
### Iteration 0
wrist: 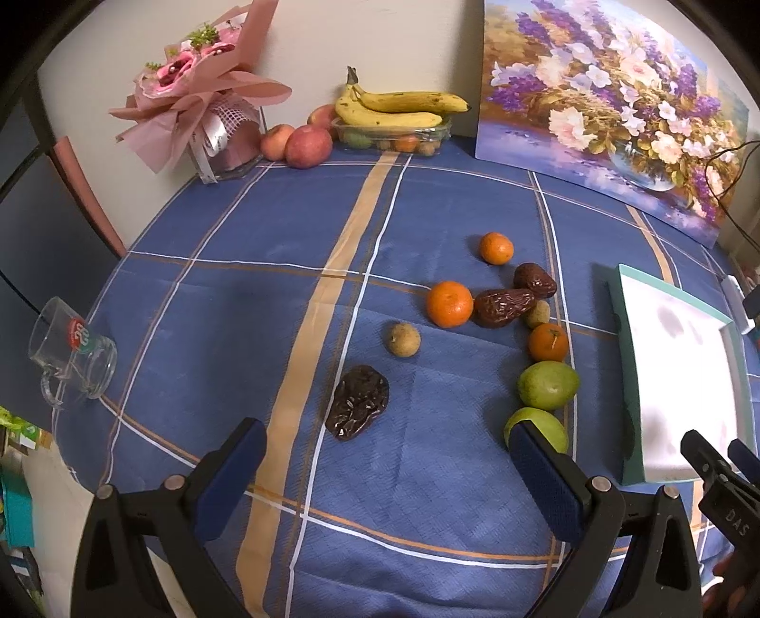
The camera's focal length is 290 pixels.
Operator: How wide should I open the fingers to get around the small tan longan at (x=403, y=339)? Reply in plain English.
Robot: Somewhere near 2.8 cm.

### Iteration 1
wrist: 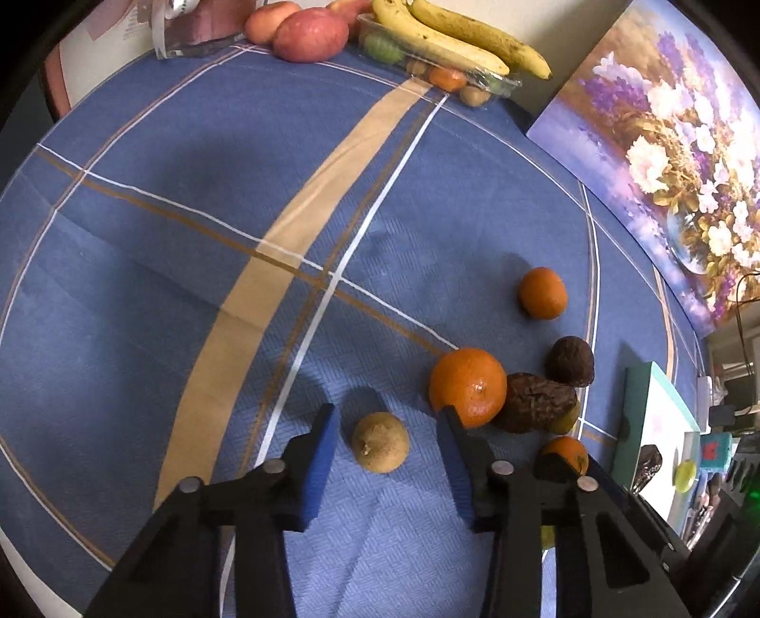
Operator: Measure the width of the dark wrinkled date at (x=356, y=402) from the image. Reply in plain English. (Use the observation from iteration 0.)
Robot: My estimate is 3.5 cm.
